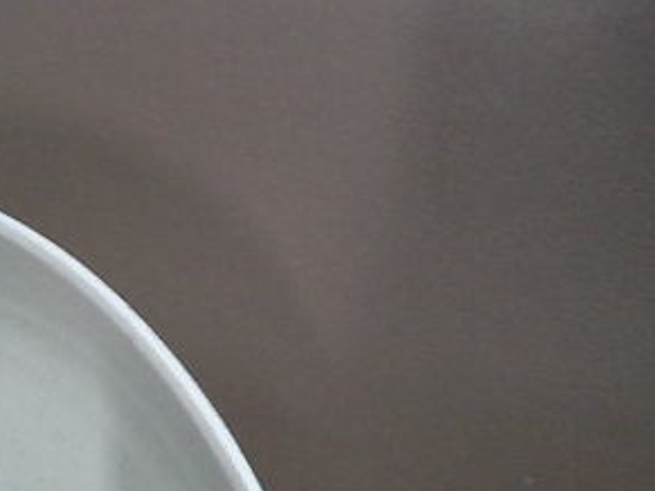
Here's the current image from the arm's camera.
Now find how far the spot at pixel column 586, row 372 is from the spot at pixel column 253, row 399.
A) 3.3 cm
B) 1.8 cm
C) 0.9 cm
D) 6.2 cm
D) 6.2 cm
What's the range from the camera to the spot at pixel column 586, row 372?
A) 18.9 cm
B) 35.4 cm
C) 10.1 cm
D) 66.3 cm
A) 18.9 cm
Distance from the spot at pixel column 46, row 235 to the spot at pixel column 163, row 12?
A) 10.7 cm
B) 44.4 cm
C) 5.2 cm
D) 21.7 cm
C) 5.2 cm
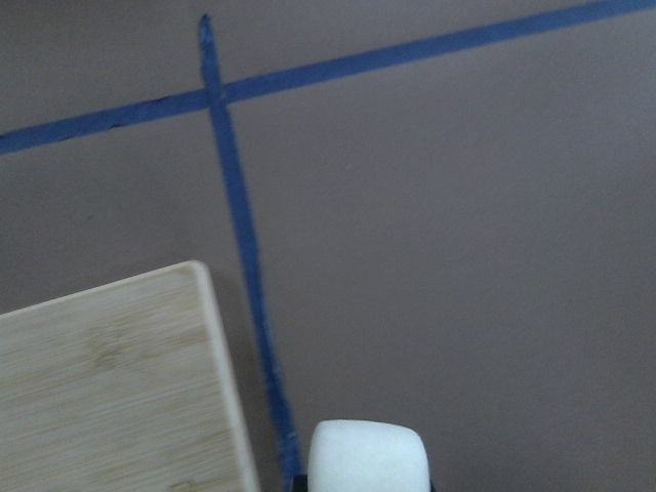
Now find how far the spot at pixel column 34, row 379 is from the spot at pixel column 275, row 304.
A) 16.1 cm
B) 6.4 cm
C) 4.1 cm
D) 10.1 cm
D) 10.1 cm
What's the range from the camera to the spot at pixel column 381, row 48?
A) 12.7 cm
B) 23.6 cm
B) 23.6 cm
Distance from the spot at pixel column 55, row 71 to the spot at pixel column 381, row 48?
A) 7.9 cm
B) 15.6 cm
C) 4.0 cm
B) 15.6 cm
